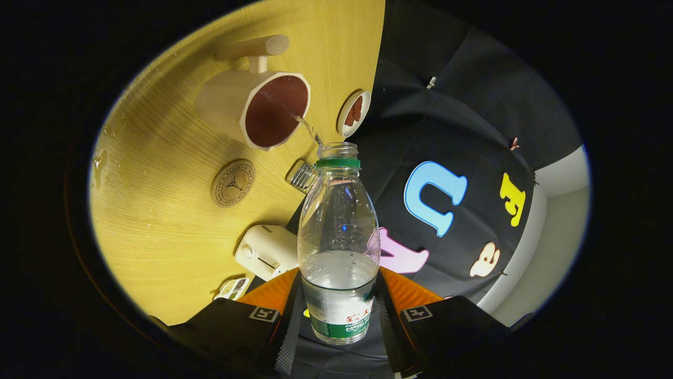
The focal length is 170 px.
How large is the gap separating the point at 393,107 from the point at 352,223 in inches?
35.35

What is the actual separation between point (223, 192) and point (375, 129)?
27.66 inches

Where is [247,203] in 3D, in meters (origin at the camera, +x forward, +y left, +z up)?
(0.313, 0.191, -0.018)

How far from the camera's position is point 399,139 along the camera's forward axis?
28.35 inches

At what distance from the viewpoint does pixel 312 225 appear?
103 mm

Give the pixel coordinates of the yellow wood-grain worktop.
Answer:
[158, 210]

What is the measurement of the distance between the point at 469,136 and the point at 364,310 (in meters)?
1.050

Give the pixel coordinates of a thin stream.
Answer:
[309, 128]

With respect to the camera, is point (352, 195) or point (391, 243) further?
point (391, 243)

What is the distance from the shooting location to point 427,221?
2.149 feet

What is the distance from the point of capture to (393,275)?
11.5 cm

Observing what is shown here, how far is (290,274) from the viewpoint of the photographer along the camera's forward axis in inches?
4.67

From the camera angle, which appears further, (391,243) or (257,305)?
(391,243)

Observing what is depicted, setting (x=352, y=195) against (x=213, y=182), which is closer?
(x=352, y=195)

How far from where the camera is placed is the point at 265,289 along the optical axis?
0.092 metres

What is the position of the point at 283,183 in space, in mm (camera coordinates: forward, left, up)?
(416, 146, 36)

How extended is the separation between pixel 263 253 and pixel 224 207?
5.35 inches

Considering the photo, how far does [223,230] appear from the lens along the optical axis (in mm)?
267

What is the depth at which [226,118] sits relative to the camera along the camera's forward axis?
0.103 m
